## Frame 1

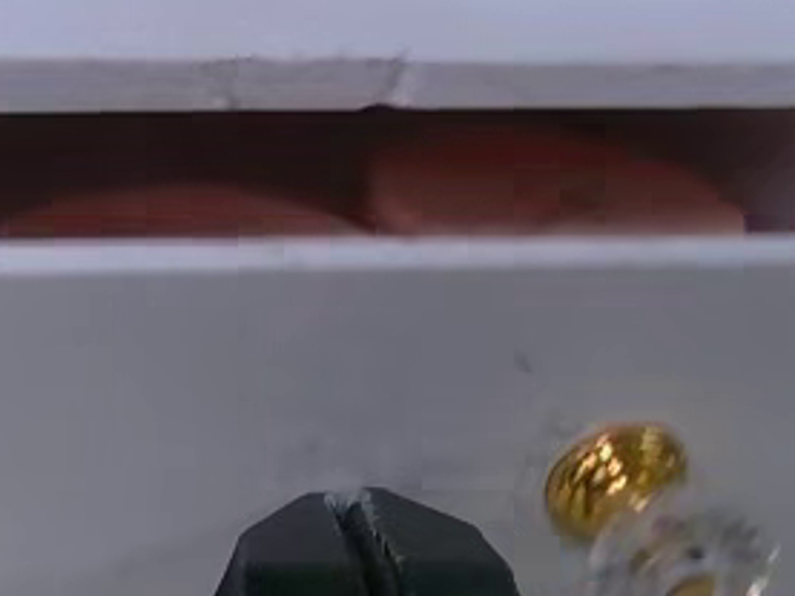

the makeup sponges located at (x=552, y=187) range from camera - 15.9 centimetres.
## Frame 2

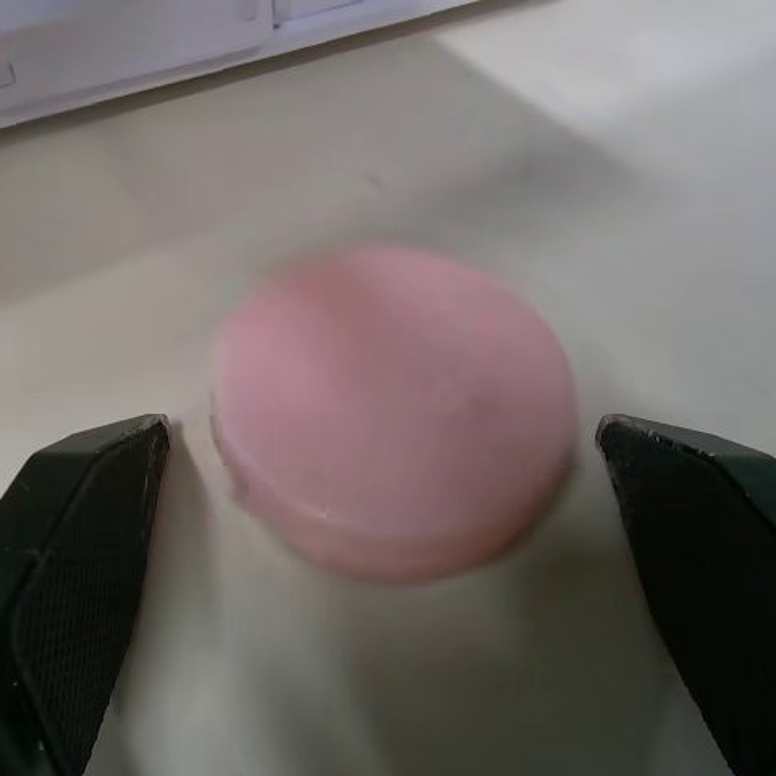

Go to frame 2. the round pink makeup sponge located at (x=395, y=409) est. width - 5.2 centimetres.
